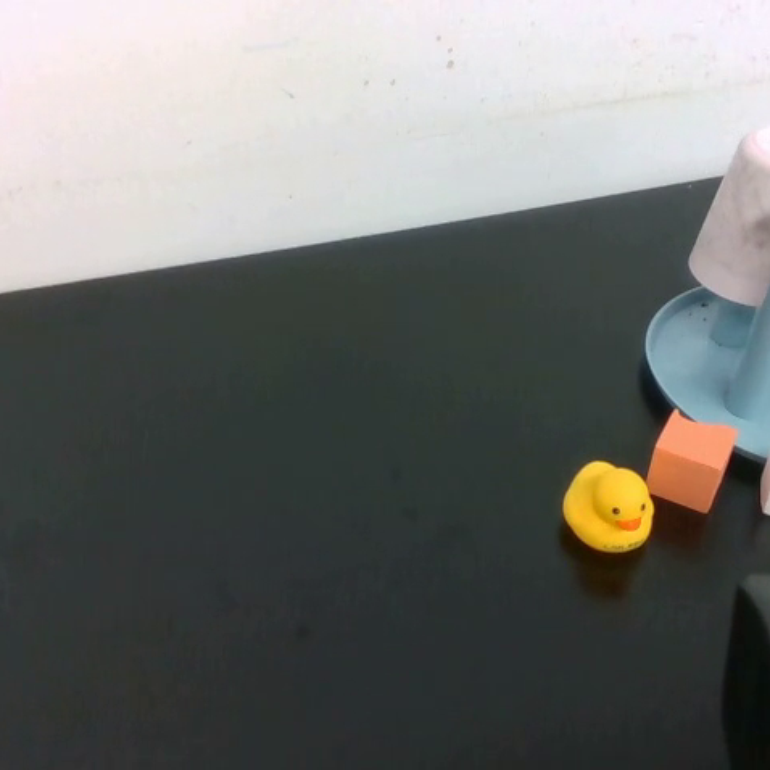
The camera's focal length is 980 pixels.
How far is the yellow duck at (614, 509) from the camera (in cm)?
51.2
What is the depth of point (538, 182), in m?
0.818
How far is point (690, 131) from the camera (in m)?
0.851
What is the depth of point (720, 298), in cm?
68.7
